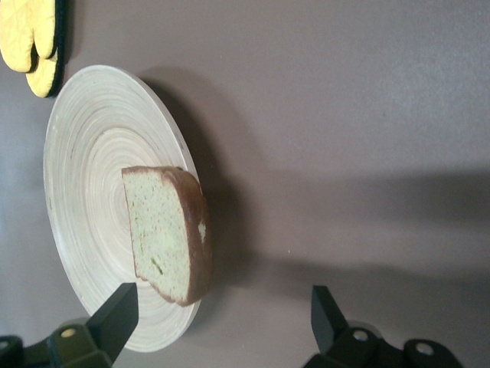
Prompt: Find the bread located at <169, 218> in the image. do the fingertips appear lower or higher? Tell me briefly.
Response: In the image, the fingertips appear lower than the bread located at <169, 218>.

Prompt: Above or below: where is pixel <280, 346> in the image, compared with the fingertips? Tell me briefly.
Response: In the image, pixel <280, 346> is below the fingertips.

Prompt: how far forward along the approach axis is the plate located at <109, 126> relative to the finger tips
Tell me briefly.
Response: Roughly 0.177 m.

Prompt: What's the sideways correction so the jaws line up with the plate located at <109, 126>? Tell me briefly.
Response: 0.139 m left or so.

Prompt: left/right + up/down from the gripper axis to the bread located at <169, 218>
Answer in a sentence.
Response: It's 0.047 m left and 0.027 m up.

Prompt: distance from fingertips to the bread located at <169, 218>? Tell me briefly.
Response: 0.085 m from the fingertips.

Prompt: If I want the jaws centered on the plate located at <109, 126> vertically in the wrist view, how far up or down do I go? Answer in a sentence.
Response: It's 0.105 m up.

